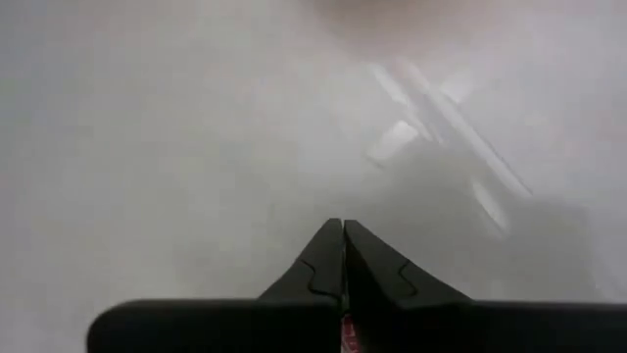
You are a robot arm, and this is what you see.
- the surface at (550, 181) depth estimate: 12 cm
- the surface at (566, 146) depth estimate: 11 cm
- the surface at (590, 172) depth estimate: 11 cm
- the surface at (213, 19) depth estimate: 16 cm
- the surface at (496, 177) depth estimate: 12 cm
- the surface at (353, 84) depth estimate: 14 cm
